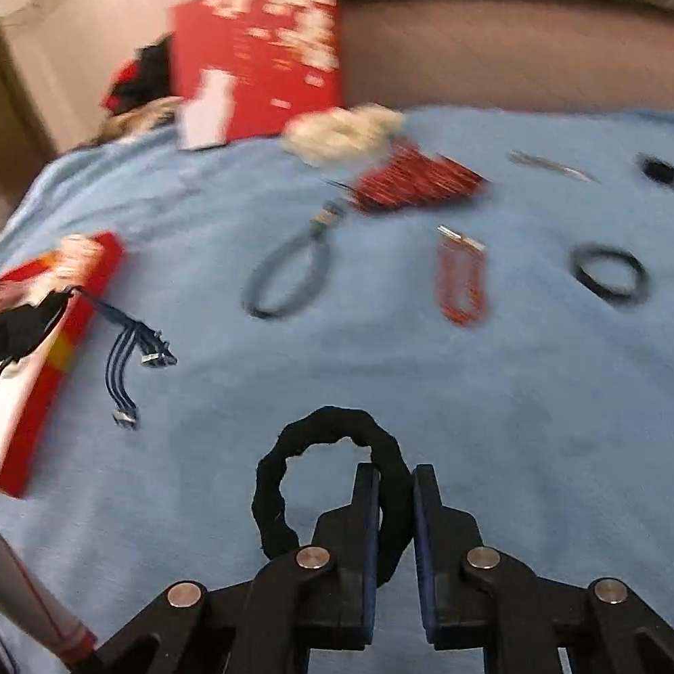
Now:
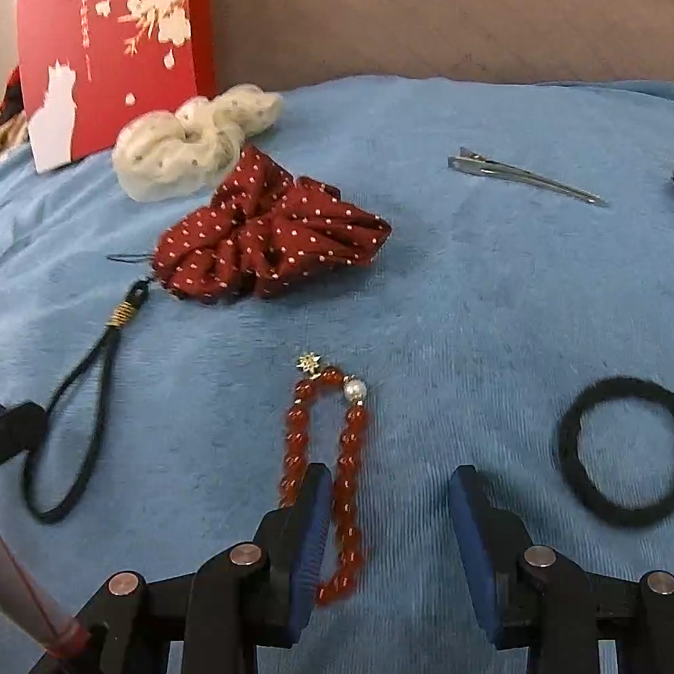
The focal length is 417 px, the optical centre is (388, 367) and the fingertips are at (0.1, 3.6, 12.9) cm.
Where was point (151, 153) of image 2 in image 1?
[320, 138]
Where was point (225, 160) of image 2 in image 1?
[374, 148]
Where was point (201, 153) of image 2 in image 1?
[357, 142]
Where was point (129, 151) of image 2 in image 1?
[304, 134]
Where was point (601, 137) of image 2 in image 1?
[605, 144]
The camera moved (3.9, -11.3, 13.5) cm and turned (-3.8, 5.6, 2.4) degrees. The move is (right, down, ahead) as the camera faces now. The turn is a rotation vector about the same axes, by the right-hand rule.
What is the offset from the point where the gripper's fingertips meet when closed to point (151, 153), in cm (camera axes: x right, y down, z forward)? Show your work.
Same point in image 1: (320, 138)
Lens distortion: too large to triangulate
Estimated depth ≈ 21.0 cm
Right of the camera ≈ -15.3 cm
Down from the camera ≈ -13.8 cm
Offset = (right, down, depth) − fingertips = (-15.3, -13.8, 21.0) − (0.1, 3.6, 12.9) = (-15.4, -17.4, 8.1) cm
Between the fingers? no
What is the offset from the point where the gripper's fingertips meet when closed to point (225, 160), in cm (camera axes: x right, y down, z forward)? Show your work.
Same point in image 1: (374, 148)
Lens distortion: too large to triangulate
Estimated depth ≈ 22.1 cm
Right of the camera ≈ -10.1 cm
Down from the camera ≈ -12.9 cm
Offset = (right, down, depth) − fingertips = (-10.1, -12.9, 22.1) − (0.1, 3.6, 12.9) = (-10.2, -16.5, 9.2) cm
Between the fingers? no
